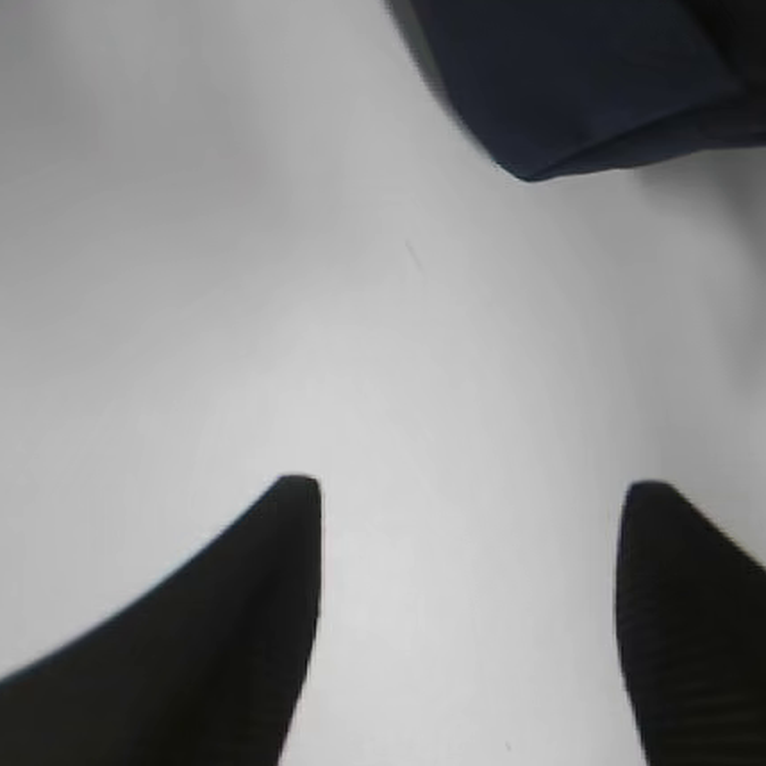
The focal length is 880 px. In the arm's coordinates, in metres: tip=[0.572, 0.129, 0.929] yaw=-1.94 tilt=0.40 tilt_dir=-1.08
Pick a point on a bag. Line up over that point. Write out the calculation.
Bag: pixel (591, 52)
Where the gripper would land: (339, 400)
Offset right in the picture ≈ 0.049 m
Offset up in the picture ≈ 0.091 m
Picture right, in the arm's axes = (cos(yaw), sin(yaw)) = (cos(-1.94), sin(-1.94)) = (-0.361, -0.933)
Picture up, in the arm's axes = (-sin(yaw), cos(yaw)) = (0.933, -0.361)
Move = offset right × picture right + offset up × picture up = 0.049 × (-0.361, -0.933) + 0.091 × (0.933, -0.361) = (0.067, -0.079) m
Goal = tip + move = (0.572, 0.129) + (0.067, -0.079) = (0.639, 0.050) m
Length of the move = √(0.067² + (-0.079)²) = 0.104 m
Lined up before the move (within 0.02 m)? 0.104 ≥ 0.02, so no
